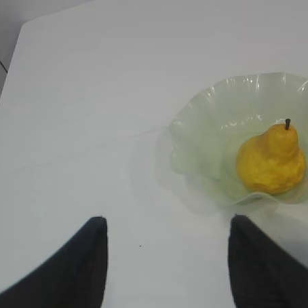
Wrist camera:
- what depth is the pear near (270, 160) at
Measure in m.
- approximately 0.349 metres
- How wide do my fingers need to spread to hold the pear near (270, 160) in m?
- approximately 0.071 metres
- In this picture, how far from the camera is the plate near (202, 130) in m?
- approximately 0.457 metres
